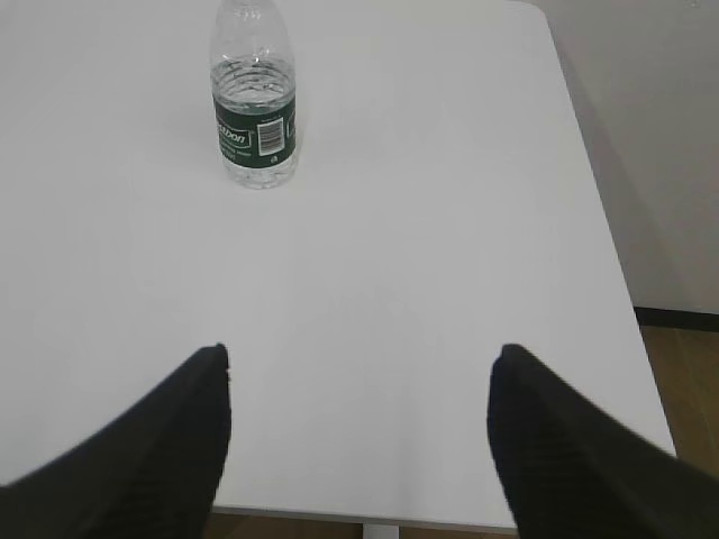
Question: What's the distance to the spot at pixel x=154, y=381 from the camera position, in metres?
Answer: 0.344 metres

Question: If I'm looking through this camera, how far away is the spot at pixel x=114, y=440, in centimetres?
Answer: 8.1 centimetres

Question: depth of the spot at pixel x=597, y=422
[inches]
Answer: 3.3 inches

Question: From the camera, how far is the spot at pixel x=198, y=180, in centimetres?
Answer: 45.6 centimetres

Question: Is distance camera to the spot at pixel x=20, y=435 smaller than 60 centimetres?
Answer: yes

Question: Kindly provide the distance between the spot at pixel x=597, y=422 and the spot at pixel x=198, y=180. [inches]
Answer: 16.4 inches

